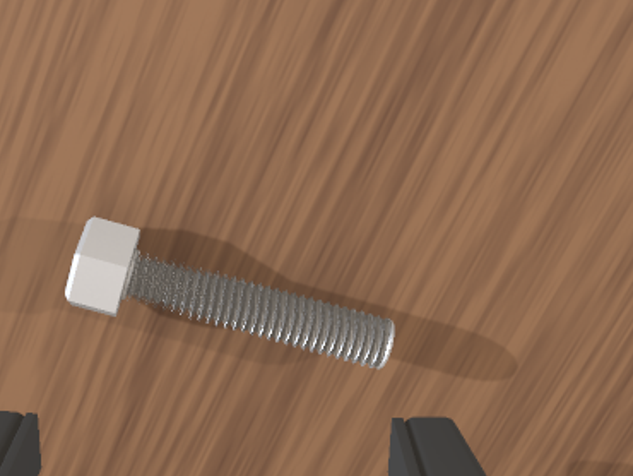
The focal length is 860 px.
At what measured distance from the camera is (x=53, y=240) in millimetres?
194

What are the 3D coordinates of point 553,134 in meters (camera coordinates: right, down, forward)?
(0.052, -0.023, 0.194)

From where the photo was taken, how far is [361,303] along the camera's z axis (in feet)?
0.671

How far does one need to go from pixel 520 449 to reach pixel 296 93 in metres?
0.106

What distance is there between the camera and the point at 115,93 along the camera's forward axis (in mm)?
184

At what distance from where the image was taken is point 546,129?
0.634 feet

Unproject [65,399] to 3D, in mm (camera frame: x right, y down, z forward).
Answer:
(-61, 39, 208)

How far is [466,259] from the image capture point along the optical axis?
0.202 meters

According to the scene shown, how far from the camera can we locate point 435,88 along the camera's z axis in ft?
0.618

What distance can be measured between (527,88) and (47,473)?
147mm

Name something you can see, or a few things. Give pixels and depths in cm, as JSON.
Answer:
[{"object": "bolt", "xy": [233, 302], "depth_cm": 18.8}]

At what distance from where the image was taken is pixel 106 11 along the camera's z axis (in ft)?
0.584

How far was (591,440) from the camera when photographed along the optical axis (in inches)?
8.70
